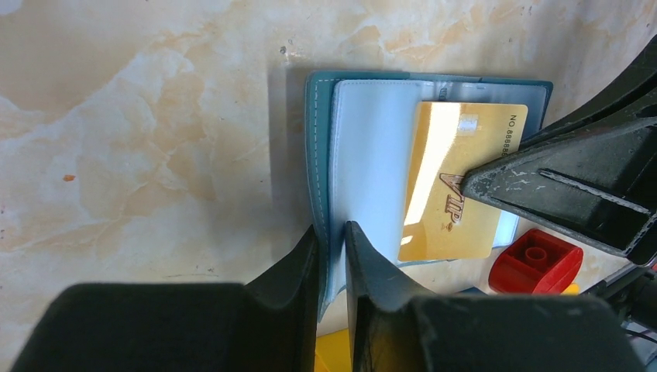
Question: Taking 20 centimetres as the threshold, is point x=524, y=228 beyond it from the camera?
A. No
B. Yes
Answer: B

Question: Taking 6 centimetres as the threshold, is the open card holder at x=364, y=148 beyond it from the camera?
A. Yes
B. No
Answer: A

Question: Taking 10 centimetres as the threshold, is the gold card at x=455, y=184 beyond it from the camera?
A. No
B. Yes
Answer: B

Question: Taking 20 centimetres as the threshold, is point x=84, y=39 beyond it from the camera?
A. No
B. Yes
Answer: A

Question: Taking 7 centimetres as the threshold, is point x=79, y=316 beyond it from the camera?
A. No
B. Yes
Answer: A

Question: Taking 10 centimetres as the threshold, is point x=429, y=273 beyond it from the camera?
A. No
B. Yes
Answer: B

